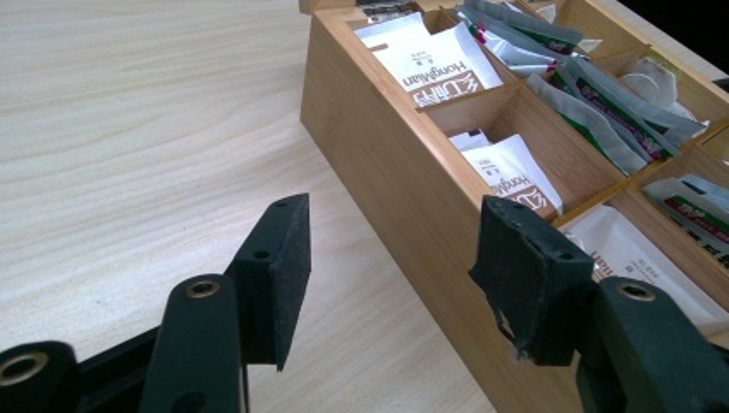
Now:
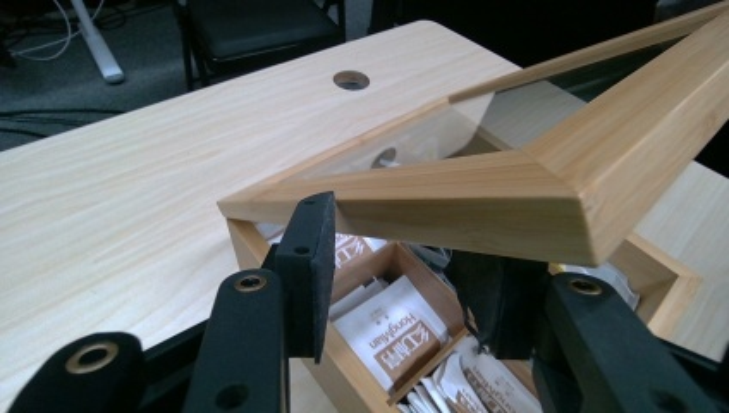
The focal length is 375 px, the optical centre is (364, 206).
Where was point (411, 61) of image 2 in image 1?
out of view
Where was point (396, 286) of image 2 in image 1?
[506, 144]
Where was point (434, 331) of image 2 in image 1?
[550, 200]
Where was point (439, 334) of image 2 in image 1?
[556, 205]
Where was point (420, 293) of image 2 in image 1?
[534, 158]
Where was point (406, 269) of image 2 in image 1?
[524, 124]
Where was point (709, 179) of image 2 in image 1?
out of view
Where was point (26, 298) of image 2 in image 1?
[38, 87]
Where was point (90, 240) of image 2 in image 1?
[121, 47]
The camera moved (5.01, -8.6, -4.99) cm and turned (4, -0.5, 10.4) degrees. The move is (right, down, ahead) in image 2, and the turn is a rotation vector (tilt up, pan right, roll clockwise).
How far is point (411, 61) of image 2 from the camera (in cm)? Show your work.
Same point in image 1: out of view, so can't triangulate
Estimated depth: about 55.3 cm
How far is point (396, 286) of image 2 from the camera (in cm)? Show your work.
Same point in image 1: (506, 144)
Lens distortion: small
With the camera's turn undone = (506, 144) rotated by (-4, 0.5, -10.4) degrees = (497, 146)
Disparity in y = 146 - 286 = -140 px
Pixels from centre = 146 - 206 = -60 px
Depth = (focal length * move down - pixels from centre * move ahead) / disparity = (375 * (-8.6) - (-60) * (-4.99)) / (-140) = (-3225 - 299.4) / (-140) = -3524.4 / (-140) = 25.2 cm
